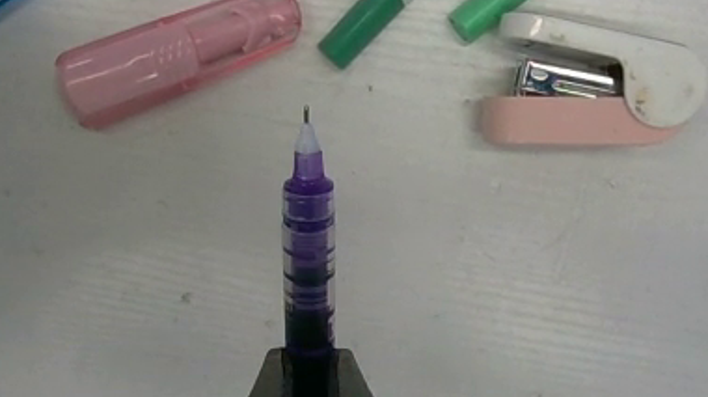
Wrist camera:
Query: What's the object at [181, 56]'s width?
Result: 2.5 centimeters
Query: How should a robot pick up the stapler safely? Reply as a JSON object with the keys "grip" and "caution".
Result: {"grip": "hold it gently across the sides of its body", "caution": "avoid squeezing the top and base together, which could eject a staple"}
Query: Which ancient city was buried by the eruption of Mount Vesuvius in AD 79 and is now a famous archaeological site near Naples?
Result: The city was Pompeii.
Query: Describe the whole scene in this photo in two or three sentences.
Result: A gripper at the bottom edge holds a purple pen with its fine tip pointing up the image, above a pale, lightly marked surface. Around it lie a translucent pink plastic item, a stapler in white and pink, and green objects partly cut off by the top edge. A bit of something blue also shows in the top-left corner.
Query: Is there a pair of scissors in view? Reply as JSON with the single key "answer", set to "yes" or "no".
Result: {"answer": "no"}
